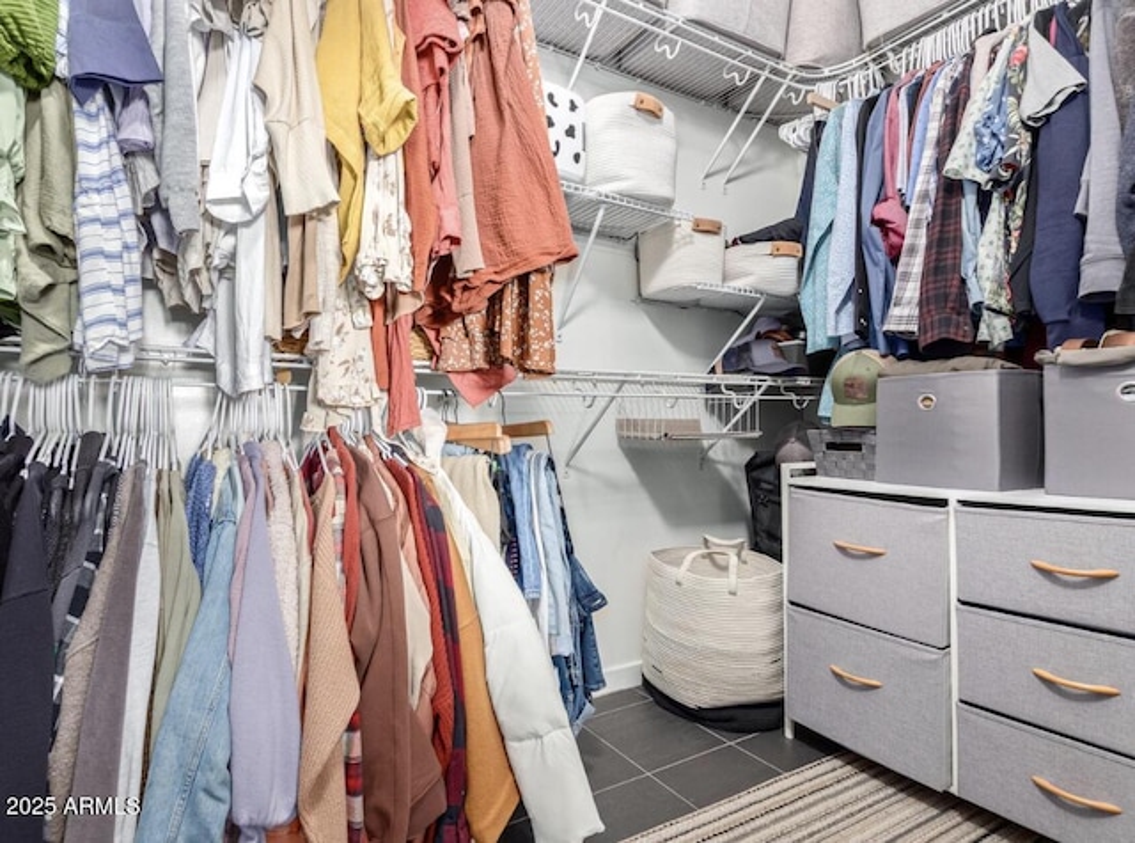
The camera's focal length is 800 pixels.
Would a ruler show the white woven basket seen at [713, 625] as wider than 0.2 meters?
yes

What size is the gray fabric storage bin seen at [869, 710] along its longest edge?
0.50 meters

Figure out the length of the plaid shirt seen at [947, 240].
0.70 meters

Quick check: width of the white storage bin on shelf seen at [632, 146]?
0.31 meters

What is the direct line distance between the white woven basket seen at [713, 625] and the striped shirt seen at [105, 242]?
1.70 meters

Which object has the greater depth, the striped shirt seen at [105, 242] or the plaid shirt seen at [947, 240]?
the plaid shirt

